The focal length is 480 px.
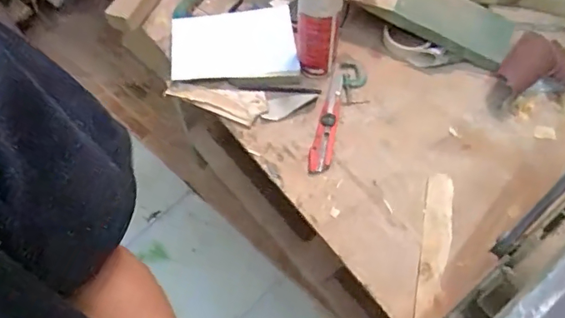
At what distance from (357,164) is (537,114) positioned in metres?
0.301

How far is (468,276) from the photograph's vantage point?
2.116 feet

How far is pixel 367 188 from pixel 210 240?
0.840 metres

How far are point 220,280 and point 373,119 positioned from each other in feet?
2.617

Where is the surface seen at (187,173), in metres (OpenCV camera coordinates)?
(-0.292, 0.045, 1.480)

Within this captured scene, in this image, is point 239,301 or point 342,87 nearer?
point 342,87

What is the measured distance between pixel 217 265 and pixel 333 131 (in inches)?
31.24

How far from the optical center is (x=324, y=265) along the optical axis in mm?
1168

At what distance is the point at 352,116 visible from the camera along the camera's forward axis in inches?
31.29

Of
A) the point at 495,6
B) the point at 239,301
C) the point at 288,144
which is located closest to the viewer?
the point at 288,144

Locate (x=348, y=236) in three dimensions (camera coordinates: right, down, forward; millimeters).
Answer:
(94, 109, 684)

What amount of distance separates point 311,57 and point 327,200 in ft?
0.802

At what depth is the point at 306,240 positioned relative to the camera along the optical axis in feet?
3.881

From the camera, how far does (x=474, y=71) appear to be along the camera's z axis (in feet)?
2.656

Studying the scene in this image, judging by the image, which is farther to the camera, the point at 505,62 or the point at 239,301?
the point at 239,301

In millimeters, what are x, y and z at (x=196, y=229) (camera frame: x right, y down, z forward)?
(-266, 217, 1492)

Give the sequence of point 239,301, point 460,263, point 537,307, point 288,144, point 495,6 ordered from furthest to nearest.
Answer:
point 239,301
point 495,6
point 288,144
point 460,263
point 537,307

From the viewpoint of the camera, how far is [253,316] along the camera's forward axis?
1.329m

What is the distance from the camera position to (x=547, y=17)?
2.847 feet

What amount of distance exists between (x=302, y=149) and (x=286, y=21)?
238 mm

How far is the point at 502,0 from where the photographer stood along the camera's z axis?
0.865 m

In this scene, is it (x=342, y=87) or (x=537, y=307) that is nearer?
(x=537, y=307)

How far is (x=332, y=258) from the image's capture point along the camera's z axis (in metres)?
1.161
